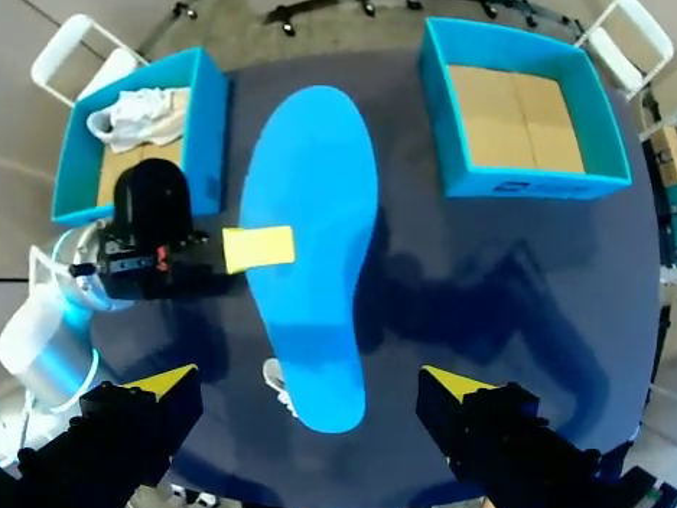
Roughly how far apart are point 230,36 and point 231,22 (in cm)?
15.5

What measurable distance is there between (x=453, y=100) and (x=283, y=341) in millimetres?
395

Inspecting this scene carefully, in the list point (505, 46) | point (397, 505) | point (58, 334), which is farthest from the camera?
point (397, 505)

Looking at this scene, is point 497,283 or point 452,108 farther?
point 497,283

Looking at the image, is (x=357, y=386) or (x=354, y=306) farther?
(x=354, y=306)

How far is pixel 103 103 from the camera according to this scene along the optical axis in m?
0.471

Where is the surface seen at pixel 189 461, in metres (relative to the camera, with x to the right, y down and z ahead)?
(-0.325, 0.471, 0.508)

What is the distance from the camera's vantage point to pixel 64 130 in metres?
1.148

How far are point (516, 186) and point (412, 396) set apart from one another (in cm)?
39.8

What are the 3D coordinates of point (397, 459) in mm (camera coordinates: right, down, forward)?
(124, 393, 482)

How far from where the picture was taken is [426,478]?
473mm

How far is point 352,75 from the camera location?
1.772 ft

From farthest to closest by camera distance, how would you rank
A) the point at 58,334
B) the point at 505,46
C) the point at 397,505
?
the point at 397,505 → the point at 505,46 → the point at 58,334

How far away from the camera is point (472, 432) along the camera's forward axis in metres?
0.068

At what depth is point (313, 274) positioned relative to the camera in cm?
18.3

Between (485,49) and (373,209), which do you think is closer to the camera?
(373,209)

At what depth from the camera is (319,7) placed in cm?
141.5

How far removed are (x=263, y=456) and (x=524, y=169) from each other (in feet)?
2.242

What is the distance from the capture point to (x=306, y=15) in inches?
55.73

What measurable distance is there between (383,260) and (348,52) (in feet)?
1.451

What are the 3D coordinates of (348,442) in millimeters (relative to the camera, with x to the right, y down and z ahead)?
(26, 351, 492)

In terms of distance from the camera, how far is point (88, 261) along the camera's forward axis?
0.682ft

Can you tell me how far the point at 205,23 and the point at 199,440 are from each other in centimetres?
227.1
